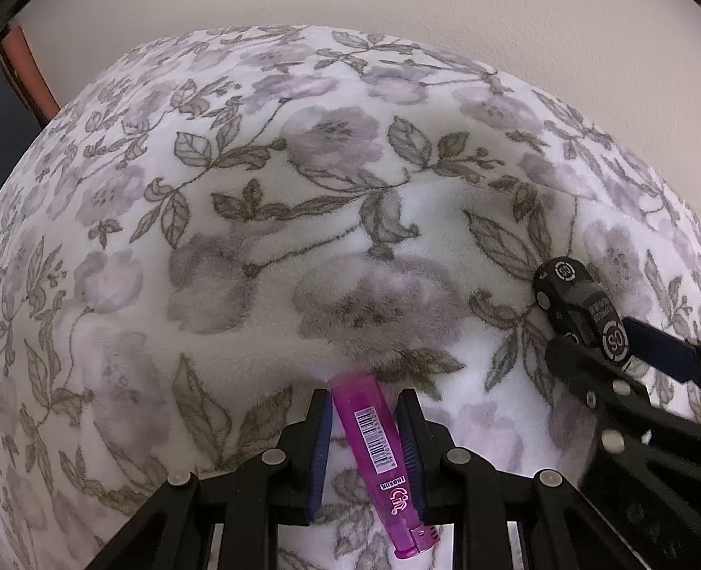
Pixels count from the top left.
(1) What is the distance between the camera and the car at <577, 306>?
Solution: 4.5 inches
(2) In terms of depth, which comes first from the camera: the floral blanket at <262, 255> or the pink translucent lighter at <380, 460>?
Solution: The pink translucent lighter
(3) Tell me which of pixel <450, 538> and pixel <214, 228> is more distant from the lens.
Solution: Pixel <214, 228>
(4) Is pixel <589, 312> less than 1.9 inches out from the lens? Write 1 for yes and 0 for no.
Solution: 0
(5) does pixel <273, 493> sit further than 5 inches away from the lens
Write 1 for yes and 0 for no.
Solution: 0
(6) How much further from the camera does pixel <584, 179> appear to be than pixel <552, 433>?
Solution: 2.5 inches
